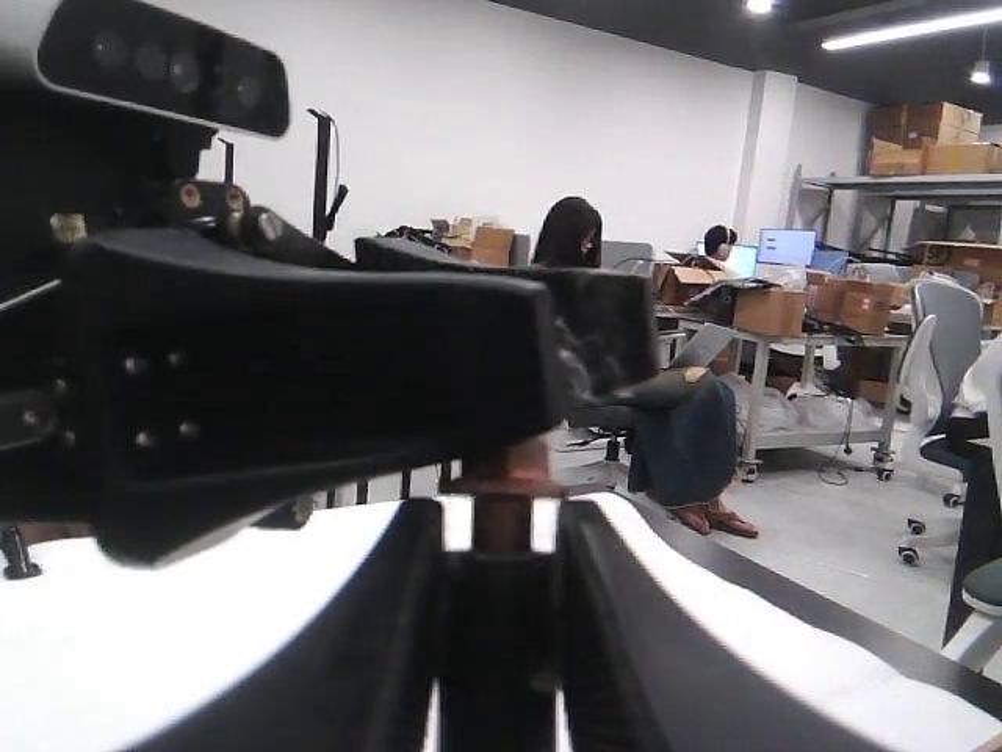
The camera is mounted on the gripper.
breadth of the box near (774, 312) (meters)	0.21
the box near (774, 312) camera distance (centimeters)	349
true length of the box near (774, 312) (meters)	0.29
